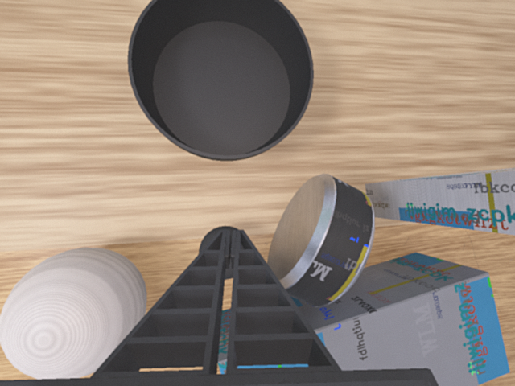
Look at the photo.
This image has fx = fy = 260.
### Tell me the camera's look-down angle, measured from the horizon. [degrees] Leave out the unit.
81

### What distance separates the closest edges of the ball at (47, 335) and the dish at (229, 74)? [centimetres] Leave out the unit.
8.1

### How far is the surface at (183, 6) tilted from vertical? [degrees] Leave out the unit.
7

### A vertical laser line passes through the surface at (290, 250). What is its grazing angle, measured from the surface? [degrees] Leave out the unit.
0

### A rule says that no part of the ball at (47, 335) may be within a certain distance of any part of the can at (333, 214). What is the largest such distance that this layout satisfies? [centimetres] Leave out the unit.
8.1

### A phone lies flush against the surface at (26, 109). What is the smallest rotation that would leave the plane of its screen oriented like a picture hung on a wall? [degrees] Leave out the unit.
90

